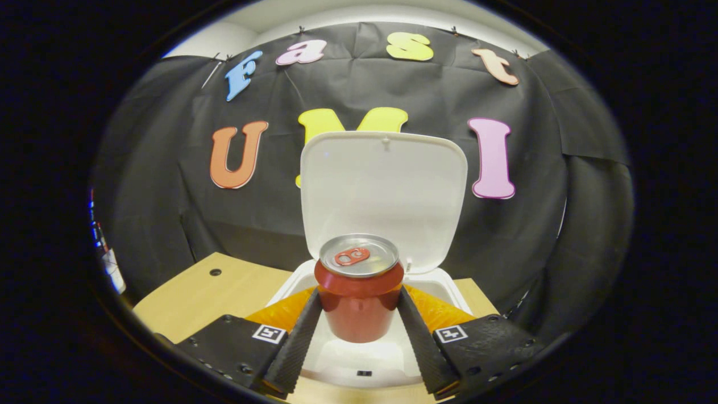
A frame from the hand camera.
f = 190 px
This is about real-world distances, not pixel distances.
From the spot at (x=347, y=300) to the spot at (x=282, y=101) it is twenty-eight inches.
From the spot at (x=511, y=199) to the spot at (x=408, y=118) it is eighteen inches.
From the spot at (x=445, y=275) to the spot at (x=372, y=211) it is six inches.
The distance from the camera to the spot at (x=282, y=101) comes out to twenty-one inches.
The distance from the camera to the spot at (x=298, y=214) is twenty-two inches.
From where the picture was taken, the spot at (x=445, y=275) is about eight inches away.
